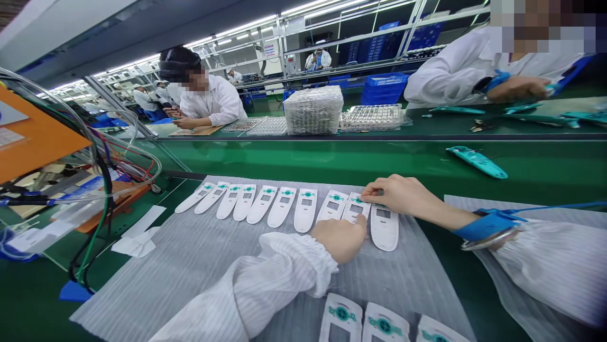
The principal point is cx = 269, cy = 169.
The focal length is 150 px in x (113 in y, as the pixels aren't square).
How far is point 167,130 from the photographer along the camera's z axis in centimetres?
150.2

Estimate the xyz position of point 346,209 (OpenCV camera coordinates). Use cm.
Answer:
(16.8, 11.4, 32.1)

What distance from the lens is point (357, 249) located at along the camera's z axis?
0.212 m

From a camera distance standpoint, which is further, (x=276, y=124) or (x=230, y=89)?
(x=230, y=89)

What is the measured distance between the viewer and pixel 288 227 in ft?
1.015

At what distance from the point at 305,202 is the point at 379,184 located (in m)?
0.160

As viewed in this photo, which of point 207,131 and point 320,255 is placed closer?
point 320,255

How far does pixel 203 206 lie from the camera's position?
0.405 metres

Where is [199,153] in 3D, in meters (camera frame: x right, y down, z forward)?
(-0.548, -0.164, 1.169)

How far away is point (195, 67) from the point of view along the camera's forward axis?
0.883 meters

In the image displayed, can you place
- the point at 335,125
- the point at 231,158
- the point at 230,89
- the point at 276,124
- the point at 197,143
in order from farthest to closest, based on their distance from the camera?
the point at 231,158
the point at 197,143
the point at 230,89
the point at 276,124
the point at 335,125

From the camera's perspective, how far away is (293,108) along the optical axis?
583 millimetres

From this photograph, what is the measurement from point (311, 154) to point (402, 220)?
0.524 m

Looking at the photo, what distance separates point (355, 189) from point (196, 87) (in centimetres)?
110.3

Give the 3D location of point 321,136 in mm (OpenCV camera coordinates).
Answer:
(236, -195, 662)

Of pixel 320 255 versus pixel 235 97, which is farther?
pixel 235 97

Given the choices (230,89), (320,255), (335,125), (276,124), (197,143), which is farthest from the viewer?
(197,143)

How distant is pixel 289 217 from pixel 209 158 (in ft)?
3.673

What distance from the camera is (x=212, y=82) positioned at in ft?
2.996

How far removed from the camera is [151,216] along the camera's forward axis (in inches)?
16.63

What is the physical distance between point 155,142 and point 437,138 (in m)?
1.505

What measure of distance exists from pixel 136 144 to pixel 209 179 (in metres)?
1.265

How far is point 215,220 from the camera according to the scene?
0.362 metres
